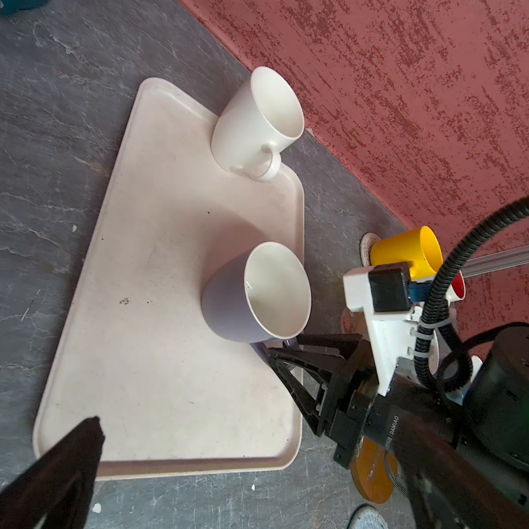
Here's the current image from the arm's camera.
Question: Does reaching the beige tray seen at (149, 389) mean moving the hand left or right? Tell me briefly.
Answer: Left, as far as I can tell.

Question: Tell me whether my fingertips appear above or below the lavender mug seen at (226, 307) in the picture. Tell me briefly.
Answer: In the picture, the fingertips are below the lavender mug seen at (226, 307).

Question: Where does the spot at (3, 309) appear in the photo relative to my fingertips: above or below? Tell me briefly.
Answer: The spot at (3, 309) appears above the fingertips in the photo.

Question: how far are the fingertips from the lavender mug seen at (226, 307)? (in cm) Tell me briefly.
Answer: 19.8 cm.

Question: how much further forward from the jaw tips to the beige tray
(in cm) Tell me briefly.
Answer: 13.2 cm.

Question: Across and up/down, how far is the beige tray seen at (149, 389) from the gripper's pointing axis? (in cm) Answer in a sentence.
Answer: In the end effector's frame, pointing the fingers straight at the beige tray seen at (149, 389) calls for a shift of 8.7 cm to the left and 12.8 cm down.

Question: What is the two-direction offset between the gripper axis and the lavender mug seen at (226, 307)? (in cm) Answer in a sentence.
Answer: Shift 1.9 cm to the left and 8.0 cm down.

